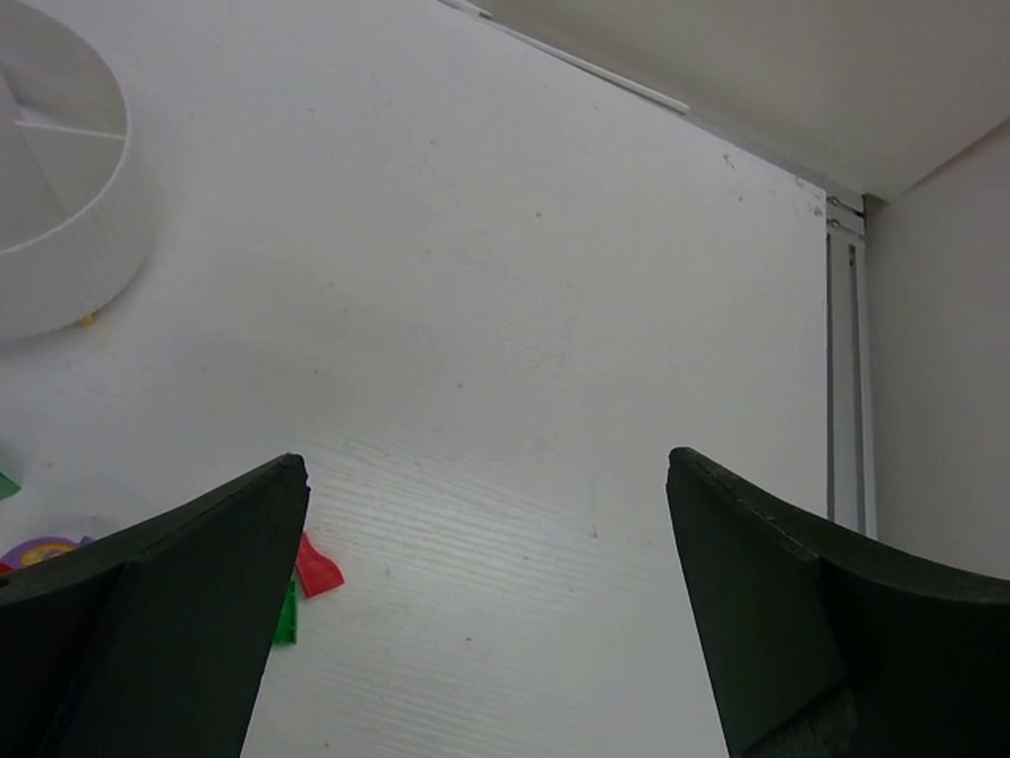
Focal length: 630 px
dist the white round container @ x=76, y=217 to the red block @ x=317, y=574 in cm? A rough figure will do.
around 19 cm
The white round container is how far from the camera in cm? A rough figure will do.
around 25 cm
